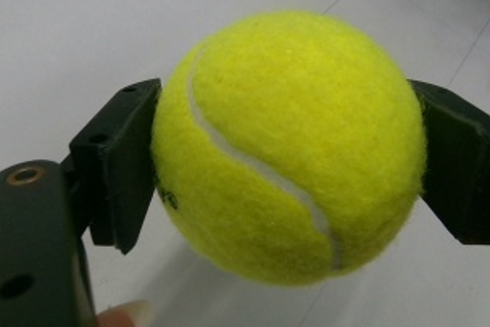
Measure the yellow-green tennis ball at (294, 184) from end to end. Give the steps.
True size ~ 5.1 cm
Endpoints: (267, 15), (311, 282)
Size in pixels = sqrt((311 - 267)**2 + (282 - 15)**2) = 271 px
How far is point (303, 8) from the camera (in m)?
0.231
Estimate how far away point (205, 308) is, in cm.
13.6
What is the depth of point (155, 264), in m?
0.140
